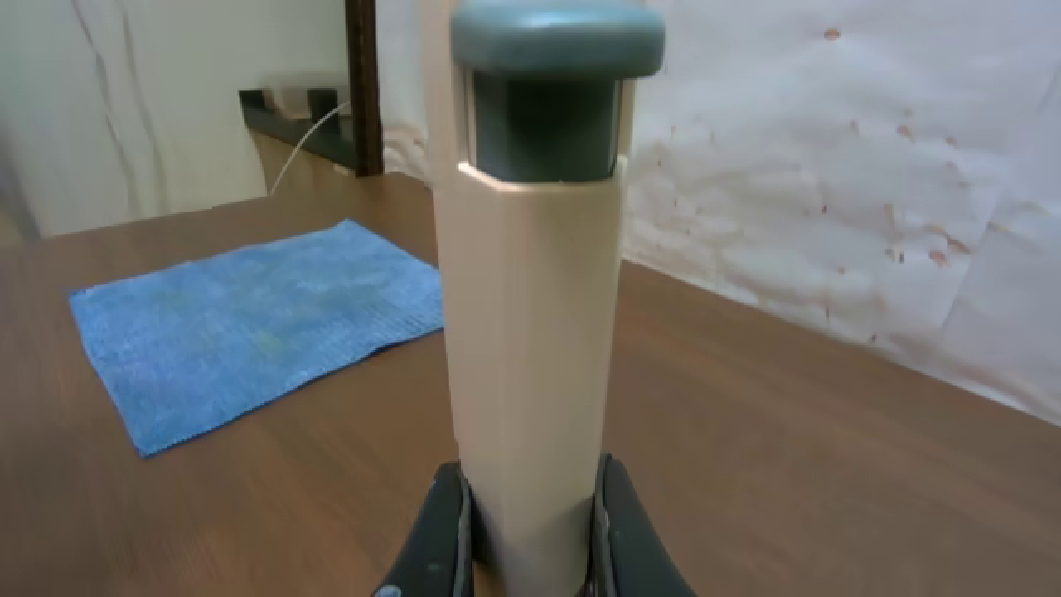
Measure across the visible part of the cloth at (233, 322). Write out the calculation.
True span ~ 30.5 cm
Opposite edges: (102, 378), (403, 252)
Span in the image = sqrt((403 - 102)**2 + (378 - 252)**2) = 326 px
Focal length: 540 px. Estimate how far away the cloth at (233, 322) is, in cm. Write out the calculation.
Distance = focal length * true span / span in the image = 540 * 30.5 / 326 = 50.5 cm
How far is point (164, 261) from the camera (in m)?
0.61
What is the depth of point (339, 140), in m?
1.16
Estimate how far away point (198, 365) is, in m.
0.43
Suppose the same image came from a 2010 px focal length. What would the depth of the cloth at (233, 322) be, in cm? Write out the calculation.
Distance = focal length * true span / span in the image = 2010 * 30.5 / 326 = 188.1 cm
